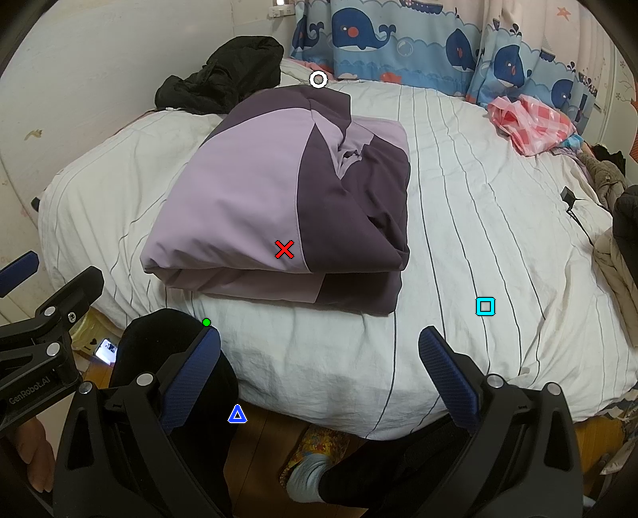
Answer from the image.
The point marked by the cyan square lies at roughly 24 centimeters from the camera.
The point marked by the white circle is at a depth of 89 centimeters.
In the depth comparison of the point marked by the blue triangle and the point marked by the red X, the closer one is the point marked by the red X.
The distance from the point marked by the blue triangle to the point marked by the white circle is 120 centimeters.
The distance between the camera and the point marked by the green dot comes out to 26 centimeters.
